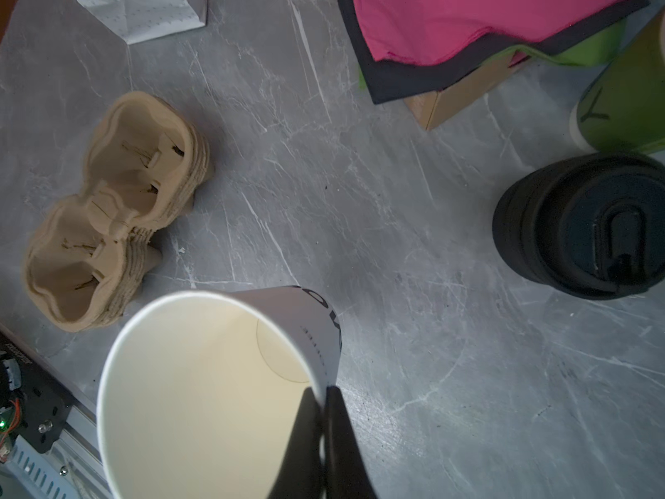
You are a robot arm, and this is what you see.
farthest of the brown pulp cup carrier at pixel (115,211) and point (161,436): brown pulp cup carrier at pixel (115,211)
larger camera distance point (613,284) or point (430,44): point (430,44)
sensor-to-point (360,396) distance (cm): 26
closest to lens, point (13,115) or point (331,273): point (331,273)
